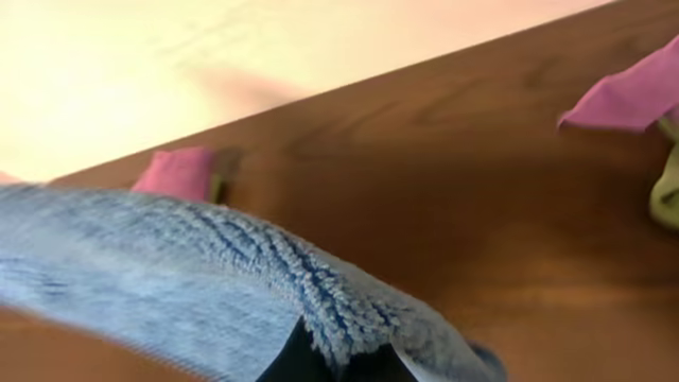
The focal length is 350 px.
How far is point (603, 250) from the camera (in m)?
0.293
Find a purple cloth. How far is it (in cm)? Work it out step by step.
Pixel: (632, 97)
Endpoints: (616, 75), (645, 128)
Span in pixels = √((645 − 616)² + (128 − 75)²) = 60 px
Physical span ≈ 5.5 cm
Distance = focal length × physical span ÷ span in pixels = 350 × 5.5 ÷ 60 = 32.1 cm
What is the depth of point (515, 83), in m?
0.413
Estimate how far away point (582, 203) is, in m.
0.317
